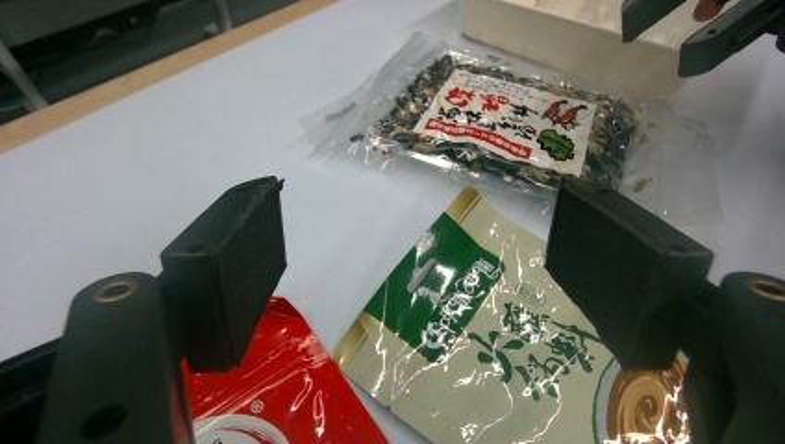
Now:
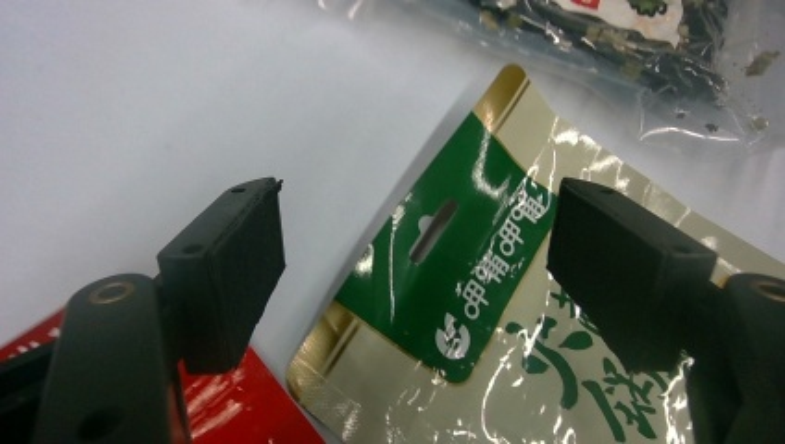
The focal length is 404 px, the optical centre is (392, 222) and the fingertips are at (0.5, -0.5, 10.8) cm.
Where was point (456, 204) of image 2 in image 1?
[436, 261]
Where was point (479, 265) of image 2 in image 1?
[451, 297]
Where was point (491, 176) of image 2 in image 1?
[458, 247]
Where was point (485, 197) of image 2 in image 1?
[455, 258]
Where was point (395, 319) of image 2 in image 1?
[398, 321]
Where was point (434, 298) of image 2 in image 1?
[422, 312]
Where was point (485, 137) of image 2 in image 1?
[454, 226]
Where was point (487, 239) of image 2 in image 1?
[456, 282]
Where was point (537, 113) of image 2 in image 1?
[488, 214]
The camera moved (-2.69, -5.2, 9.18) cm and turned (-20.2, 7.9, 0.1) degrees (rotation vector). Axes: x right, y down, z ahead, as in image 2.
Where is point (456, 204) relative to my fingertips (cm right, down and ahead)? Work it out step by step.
Match in image 1: (436, 261)
Lens distortion: small
Corrected for the turn = (436, 261) rotated by (20.2, -7.9, -0.1) degrees = (380, 116)
Disparity in y = 116 − 204 = -88 px
Pixels from centre = 116 − 222 = -106 px
Depth = (focal length × move down − pixels from centre × move ahead) / disparity = (404 × (-5.2) − (-106) × 9.18) / (-88) = (-2100.8 − (-973.08)) / (-88) = -1127.72 / (-88) = 12.8 cm
Right of the camera = (x − centre x) × depth / focal length = (456 − 392) × 12.8 / 404 = 2.0 cm
Down from the camera = (y − centre y) × depth / focal length = (204 − 222) × 12.8 / 404 = -0.6 cm
From the fingertips = (right, down, depth) − fingertips = (2.0, -0.6, 12.8) − (0.5, -0.5, 10.8) = (1.5, -0.1, 2.0) cm
Would the fingertips close on that exact spot? no
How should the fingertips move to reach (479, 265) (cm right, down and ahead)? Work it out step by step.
Match in image 1: (451, 297)
Lens distortion: small
Corrected for the turn = (451, 297) rotated by (20.2, -7.9, -0.1) degrees = (394, 153)
Disparity in y = 153 − 265 = -112 px
Pixels from centre = 153 − 222 = -69 px
Depth = (focal length × move down − pixels from centre × move ahead) / disparity = (404 × (-5.2) − (-69) × 9.18) / (-112) = (-2100.8 − (-633.42)) / (-112) = -1467.38 / (-112) = 13.1 cm
Right of the camera = (x − centre x) × depth / focal length = (479 − 392) × 13.1 / 404 = 2.8 cm
Down from the camera = (y − centre y) × depth / focal length = (265 − 222) × 13.1 / 404 = 1.4 cm
From the fingertips = (right, down, depth) − fingertips = (2.8, 1.4, 13.1) − (0.5, -0.5, 10.8) = (2.3, 1.9, 2.3) cm
Would the fingertips close on that exact spot? no
